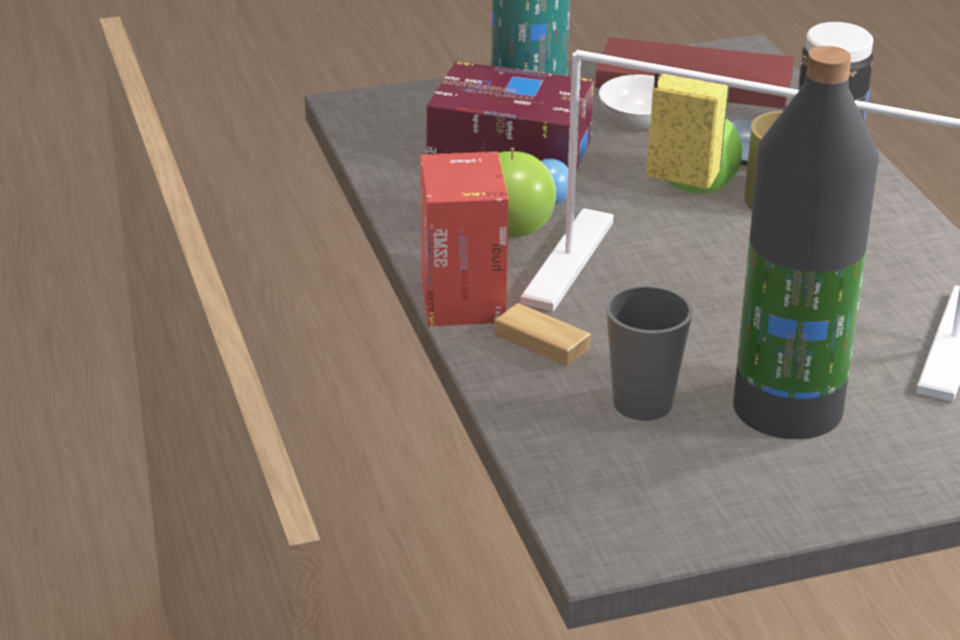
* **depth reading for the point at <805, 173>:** 141 centimeters
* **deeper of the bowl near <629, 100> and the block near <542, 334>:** The bowl
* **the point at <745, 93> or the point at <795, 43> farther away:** The point at <795, 43>
